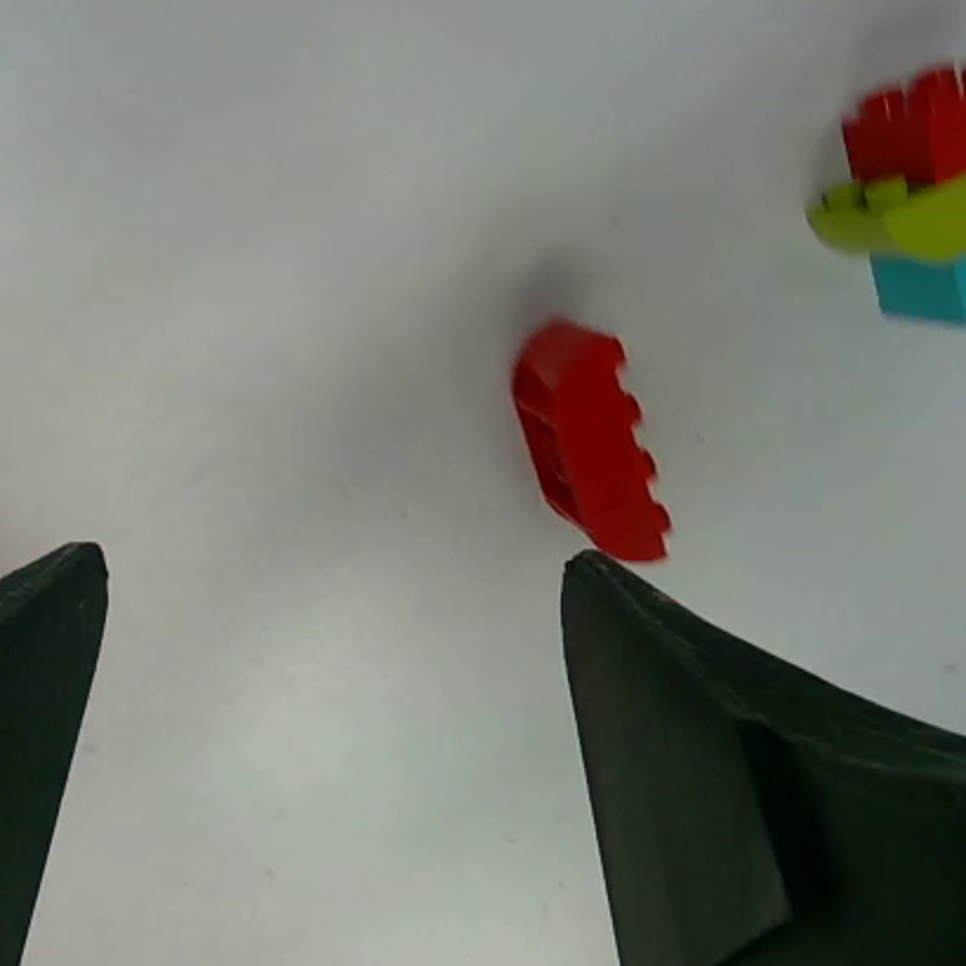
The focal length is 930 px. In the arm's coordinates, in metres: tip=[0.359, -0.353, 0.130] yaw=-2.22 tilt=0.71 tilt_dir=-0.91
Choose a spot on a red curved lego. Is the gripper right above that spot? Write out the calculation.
Red curved lego: pixel (576, 413)
Going straight down, the gripper lands at: (261, 454)
Gap right in the picture: about 0.073 m
Gap up in the picture: about 0.013 m
Picture right, in the arm's axes = (cos(yaw), sin(yaw)) = (cos(-2.22), sin(-2.22)) = (-0.605, -0.797)
Picture up, in the arm's axes = (-sin(yaw), cos(yaw)) = (0.797, -0.605)
Move = gap right * picture right + gap up * picture up = 0.073 * (-0.605, -0.797) + 0.013 * (0.797, -0.605) = (-0.034, -0.066) m
Target = tip + move = (0.359, -0.353) + (-0.034, -0.066) = (0.325, -0.419) m
Length of the move = sqrt((-0.034)^2 + (-0.066)^2) = 0.074 m
Lined up (within 0.02 m)? 0.074 >= 0.02, so no
